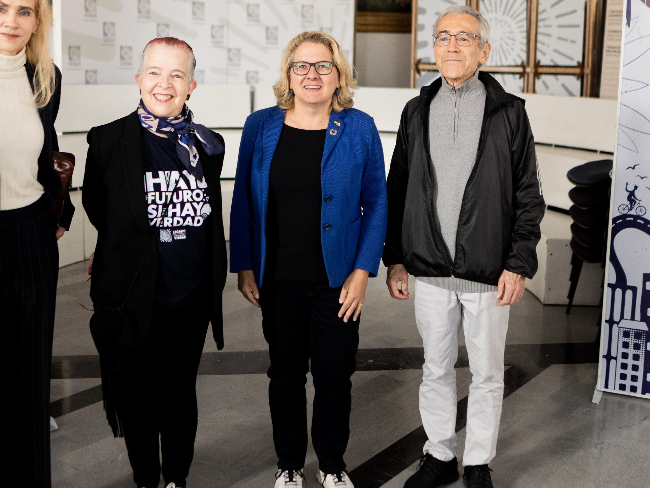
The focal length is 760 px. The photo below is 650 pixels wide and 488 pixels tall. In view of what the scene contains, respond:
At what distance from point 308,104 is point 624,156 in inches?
76.7

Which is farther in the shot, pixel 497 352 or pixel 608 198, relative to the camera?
pixel 608 198

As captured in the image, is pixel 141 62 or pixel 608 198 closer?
pixel 141 62

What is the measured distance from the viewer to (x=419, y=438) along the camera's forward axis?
3480mm

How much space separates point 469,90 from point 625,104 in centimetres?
135

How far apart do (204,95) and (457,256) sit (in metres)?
5.02

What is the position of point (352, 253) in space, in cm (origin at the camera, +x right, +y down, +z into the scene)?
(10, 3, 269)

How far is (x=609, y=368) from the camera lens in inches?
156

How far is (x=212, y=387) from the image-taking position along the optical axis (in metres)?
3.97

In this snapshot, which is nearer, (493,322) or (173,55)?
(173,55)

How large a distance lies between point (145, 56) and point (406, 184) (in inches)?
43.2

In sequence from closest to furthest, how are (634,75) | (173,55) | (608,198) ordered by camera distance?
1. (173,55)
2. (634,75)
3. (608,198)

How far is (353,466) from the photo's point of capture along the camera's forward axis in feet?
10.5

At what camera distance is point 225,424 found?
11.6ft

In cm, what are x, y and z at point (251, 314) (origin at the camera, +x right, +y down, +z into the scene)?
(-51, 49, 525)

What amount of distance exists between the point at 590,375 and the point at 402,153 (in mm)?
2111

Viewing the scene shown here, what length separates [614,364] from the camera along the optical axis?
396 cm

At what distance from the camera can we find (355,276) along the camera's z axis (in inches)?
106

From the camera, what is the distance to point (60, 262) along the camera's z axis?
6.72m

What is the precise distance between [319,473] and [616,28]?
553 centimetres

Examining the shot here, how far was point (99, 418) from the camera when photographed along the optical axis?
11.7 feet

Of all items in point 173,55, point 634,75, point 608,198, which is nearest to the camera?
point 173,55

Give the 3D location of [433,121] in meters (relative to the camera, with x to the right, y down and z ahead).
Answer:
(0.40, -0.45, 2.81)
